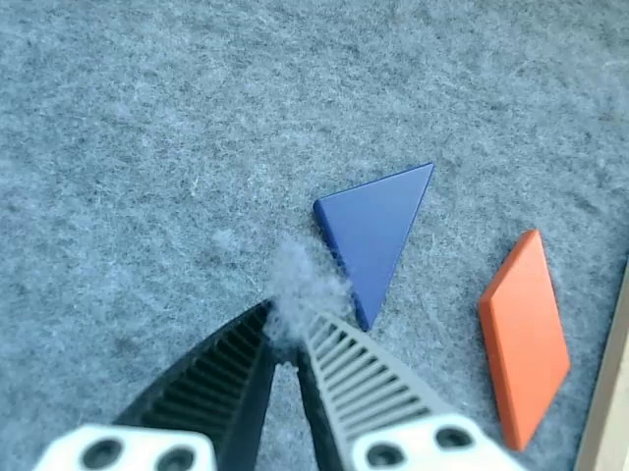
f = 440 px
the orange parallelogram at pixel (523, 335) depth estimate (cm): 14.4
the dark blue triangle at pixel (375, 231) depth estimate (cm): 14.6
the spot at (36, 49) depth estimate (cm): 15.4
